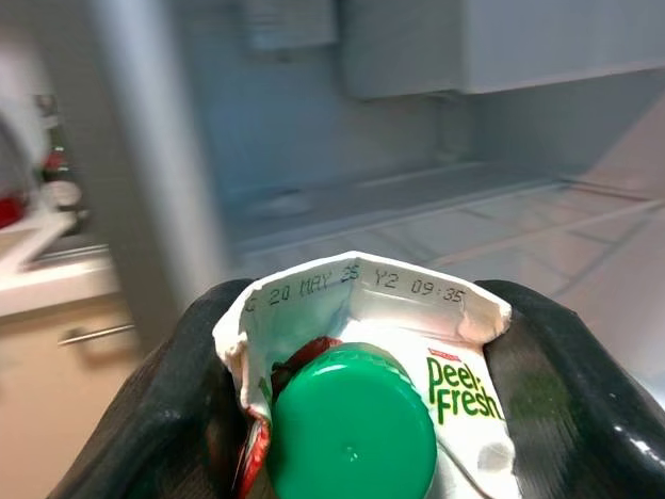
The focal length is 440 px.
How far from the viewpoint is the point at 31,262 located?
2.056 ft

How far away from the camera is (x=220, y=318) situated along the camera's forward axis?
0.234 feet

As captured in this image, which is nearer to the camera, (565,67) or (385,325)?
(385,325)

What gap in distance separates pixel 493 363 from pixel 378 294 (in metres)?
0.026

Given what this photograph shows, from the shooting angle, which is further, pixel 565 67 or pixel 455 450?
pixel 565 67

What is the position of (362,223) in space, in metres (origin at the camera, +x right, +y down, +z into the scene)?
(0.027, -0.023, 0.381)

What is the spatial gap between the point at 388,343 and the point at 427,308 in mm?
10

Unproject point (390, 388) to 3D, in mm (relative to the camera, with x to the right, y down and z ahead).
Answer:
(9, 22, 67)

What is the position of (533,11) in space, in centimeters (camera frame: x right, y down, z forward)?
(11.4, -13.5, 24.1)

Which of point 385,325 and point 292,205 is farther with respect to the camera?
point 292,205

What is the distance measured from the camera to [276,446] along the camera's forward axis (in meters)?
0.067

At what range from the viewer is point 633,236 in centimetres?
36.4

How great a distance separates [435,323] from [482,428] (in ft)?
0.067

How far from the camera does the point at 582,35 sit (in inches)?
10.15

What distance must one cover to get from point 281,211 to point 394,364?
0.344 metres

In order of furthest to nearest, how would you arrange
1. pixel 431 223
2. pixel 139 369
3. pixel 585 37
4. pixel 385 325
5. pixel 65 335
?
1. pixel 65 335
2. pixel 431 223
3. pixel 585 37
4. pixel 385 325
5. pixel 139 369

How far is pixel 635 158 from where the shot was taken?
0.345 m

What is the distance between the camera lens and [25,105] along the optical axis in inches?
35.90

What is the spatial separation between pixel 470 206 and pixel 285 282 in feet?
1.135

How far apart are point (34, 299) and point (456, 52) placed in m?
0.555

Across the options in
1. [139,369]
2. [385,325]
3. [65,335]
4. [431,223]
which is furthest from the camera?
[65,335]

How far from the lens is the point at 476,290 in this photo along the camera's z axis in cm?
8.1

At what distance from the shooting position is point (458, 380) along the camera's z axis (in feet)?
0.264
